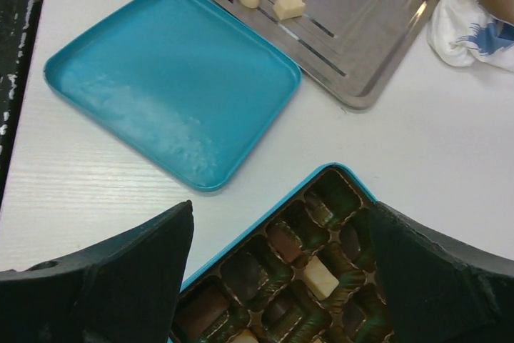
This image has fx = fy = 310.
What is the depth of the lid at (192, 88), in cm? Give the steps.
Physical span ≈ 19.0 cm
Edge pixels: (100, 22), (259, 137)
Span in pixels = √((259 - 100)² + (137 - 22)²) = 196 px
Depth = focal length · physical span / span in pixels = 310 · 19.0 / 196 = 30.1 cm
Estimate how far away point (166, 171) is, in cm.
27.1
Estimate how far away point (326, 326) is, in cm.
23.6
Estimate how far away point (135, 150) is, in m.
0.269
